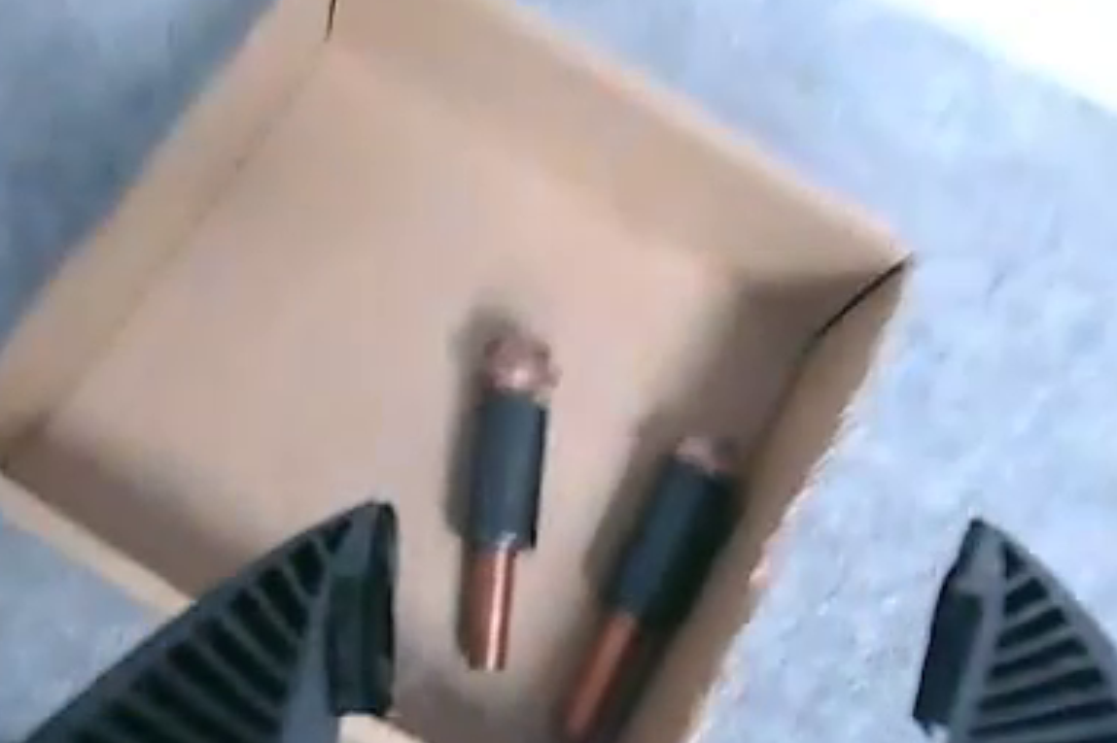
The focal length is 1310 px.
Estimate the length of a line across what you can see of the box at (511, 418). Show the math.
Physical size ~ 15.2 cm
Edge pixels: (134, 185), (761, 573)
Size in pixels = sqrt((761 - 134)**2 + (573 - 185)**2) = 737 px
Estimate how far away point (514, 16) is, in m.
0.296
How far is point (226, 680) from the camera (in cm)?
9.9
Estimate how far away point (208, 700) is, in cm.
9.8
